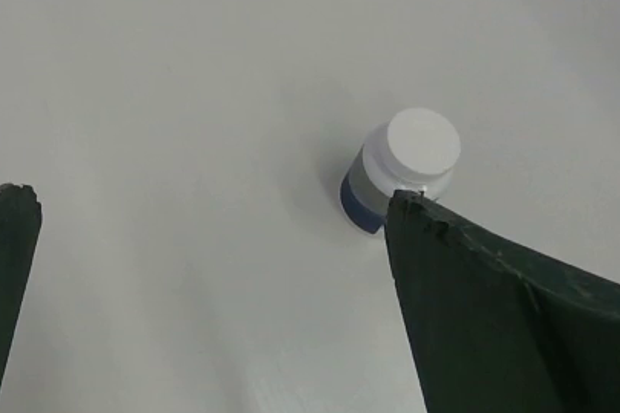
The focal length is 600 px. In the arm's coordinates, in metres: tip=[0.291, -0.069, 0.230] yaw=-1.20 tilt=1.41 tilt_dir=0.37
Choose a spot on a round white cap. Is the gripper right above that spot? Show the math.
Round white cap: at (417, 146)
Where the gripper would land: (202, 354)
Gap right in the image ≈ 0.106 m
Gap up in the image ≈ 0.085 m
Image right, in the arm's axes = (cos(yaw), sin(yaw)) = (cos(-1.20), sin(-1.20)) = (0.362, -0.932)
Image up, in the arm's axes = (-sin(yaw), cos(yaw)) = (0.932, 0.362)
Move = gap right × image right + gap up × image up = 0.106 × (0.362, -0.932) + 0.085 × (0.932, 0.362) = (0.118, -0.068) m
Target = tip + move = (0.291, -0.069) + (0.118, -0.068) = (0.409, -0.137) m
Length of the move = √(0.118² + (-0.068)²) = 0.136 m
Lined up (within 0.02 m)? 0.136 ≥ 0.02, so no
